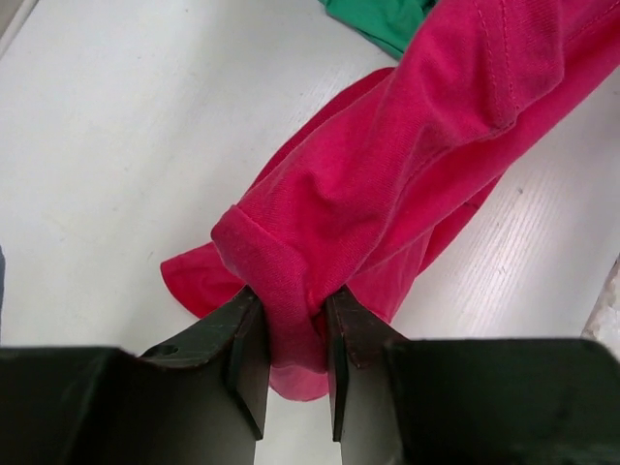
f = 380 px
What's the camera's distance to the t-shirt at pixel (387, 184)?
~117 mm.
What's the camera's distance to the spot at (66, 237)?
~402 mm.
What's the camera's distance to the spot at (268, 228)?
~115 mm.
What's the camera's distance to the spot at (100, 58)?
~426 mm.
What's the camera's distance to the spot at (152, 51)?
~424 mm.
